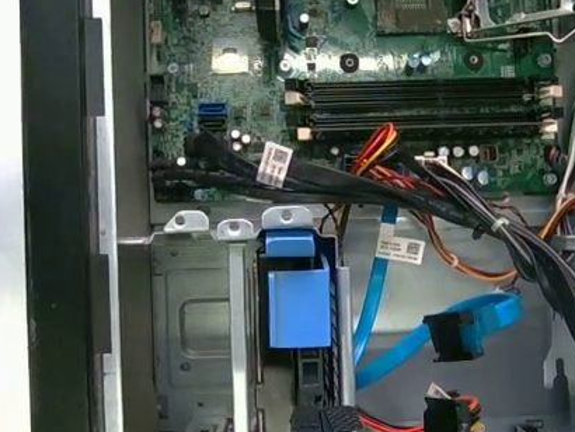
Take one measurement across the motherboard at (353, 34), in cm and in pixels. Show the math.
Real size ≈ 22.4 cm
Edges: (149, 34), (533, 34)
Size in the image = 533 - 149 = 384 px
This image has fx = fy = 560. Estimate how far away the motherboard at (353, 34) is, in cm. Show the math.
Distance from the camera = focal length * real size / size in the image = 560 * 22.4 / 384 = 32.7 cm
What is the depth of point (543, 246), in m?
0.26
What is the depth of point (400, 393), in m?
0.35
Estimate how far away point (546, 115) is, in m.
0.32
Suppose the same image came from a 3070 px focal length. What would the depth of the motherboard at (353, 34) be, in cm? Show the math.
Distance from the camera = focal length * real size / size in the image = 3070 * 22.4 / 384 = 179.1 cm
